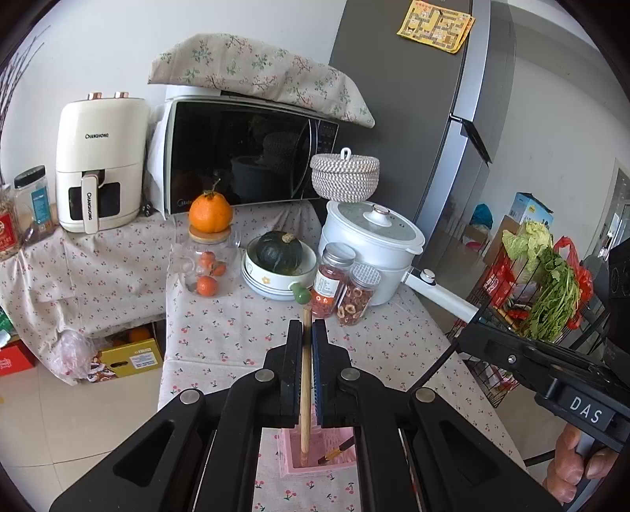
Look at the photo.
The dark squash has a depth from the camera of nineteen inches.
The real width of the dark squash is roughly four inches.
Of the cherry-print tablecloth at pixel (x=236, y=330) and the pink utensil holder, the camera is closer to the pink utensil holder.
The white pot has a depth from the camera of eighteen inches.
